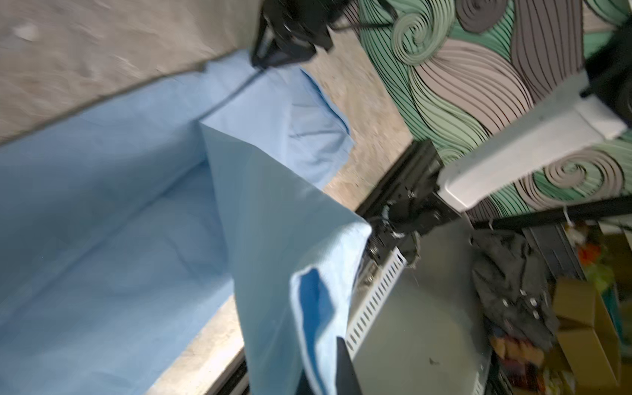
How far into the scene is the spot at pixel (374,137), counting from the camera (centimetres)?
about 56.8cm
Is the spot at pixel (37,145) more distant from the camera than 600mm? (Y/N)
N
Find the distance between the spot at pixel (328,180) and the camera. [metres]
about 0.451m
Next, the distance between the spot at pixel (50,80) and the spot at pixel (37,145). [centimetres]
about 7.9cm
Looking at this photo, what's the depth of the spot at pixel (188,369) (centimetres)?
about 28.0cm
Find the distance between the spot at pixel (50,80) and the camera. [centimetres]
about 27.5cm
